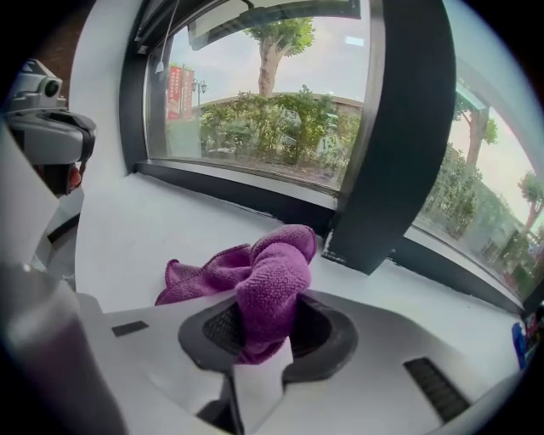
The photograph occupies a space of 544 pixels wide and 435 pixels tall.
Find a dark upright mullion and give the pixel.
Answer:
(396,135)

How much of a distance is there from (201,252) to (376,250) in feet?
0.725

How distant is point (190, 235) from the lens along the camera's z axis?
0.596 feet

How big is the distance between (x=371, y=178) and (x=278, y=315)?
13.2 cm

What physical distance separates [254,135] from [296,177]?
140mm

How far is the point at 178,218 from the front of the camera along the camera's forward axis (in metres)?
0.212

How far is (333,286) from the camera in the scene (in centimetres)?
13.2

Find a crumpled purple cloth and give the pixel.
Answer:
(259, 275)

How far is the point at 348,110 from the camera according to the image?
16.3 centimetres

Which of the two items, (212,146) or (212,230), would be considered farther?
(212,146)

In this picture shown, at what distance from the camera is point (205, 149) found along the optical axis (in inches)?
13.54

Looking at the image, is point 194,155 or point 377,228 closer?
point 377,228

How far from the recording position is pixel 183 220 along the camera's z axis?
208mm

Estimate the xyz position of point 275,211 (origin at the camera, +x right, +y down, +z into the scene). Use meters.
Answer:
(0.008, -0.016, 0.217)

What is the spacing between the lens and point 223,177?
237mm

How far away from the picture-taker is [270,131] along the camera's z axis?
9.65 inches

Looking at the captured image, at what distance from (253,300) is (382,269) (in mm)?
194

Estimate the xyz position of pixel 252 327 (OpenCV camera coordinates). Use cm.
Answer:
(-1.1, 6.6, 6.6)

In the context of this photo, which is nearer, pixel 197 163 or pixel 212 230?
pixel 212 230
